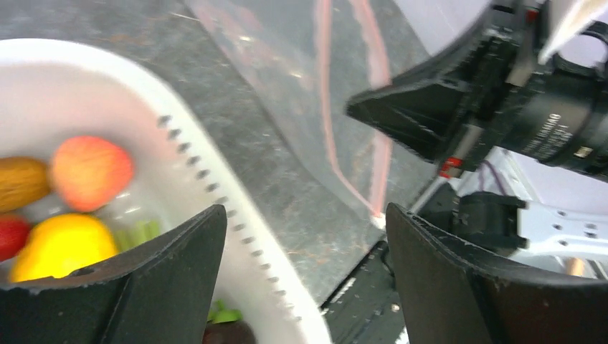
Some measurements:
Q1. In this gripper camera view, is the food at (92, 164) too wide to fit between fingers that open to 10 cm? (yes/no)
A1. No

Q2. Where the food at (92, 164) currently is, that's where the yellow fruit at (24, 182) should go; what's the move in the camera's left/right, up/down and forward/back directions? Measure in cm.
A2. Right: 5 cm; up: 1 cm; forward: 1 cm

